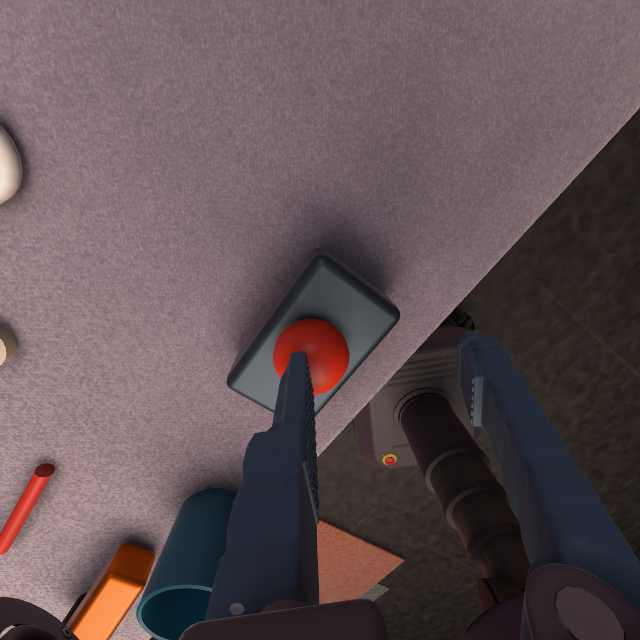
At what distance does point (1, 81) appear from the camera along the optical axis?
7.90 inches

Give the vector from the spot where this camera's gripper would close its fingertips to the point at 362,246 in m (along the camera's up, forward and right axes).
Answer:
(0.096, 0.050, 0.041)

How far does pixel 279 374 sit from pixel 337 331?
2.00 inches

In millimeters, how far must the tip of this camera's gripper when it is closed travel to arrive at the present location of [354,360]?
45

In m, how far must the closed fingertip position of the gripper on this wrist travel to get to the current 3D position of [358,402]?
0.124

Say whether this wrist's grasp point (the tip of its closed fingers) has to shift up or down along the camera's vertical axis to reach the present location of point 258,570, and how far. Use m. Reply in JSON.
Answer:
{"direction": "down", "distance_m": 0.028}

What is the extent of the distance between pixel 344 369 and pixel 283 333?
5.0 centimetres

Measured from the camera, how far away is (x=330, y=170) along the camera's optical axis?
0.752ft

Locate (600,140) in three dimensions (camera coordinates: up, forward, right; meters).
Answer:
(0.136, 0.230, 0.213)

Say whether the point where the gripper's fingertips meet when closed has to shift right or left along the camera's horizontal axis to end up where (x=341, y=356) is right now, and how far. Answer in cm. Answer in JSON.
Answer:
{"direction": "right", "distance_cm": 2.1}

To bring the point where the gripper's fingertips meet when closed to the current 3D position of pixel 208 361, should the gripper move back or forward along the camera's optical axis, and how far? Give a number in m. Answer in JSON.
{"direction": "forward", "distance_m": 0.081}

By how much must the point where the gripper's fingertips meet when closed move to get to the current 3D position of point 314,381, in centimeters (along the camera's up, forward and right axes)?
(-0.6, 0.3, 0.2)

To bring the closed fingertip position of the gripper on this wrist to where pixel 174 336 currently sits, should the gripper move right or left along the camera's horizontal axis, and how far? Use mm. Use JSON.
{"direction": "left", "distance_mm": 124}

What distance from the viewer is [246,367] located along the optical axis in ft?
0.754

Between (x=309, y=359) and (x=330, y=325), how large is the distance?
0.032 m

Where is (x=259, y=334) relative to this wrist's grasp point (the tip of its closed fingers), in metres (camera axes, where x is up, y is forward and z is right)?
(0.025, 0.025, -0.039)

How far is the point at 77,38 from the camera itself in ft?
0.639

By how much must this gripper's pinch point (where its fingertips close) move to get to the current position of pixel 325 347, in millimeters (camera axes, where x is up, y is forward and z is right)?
(17, 0, 10)

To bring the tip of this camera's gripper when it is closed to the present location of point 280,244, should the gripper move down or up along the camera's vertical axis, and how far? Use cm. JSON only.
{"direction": "up", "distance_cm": 9.7}

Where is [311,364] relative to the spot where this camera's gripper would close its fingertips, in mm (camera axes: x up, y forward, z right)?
(6, -2, 0)
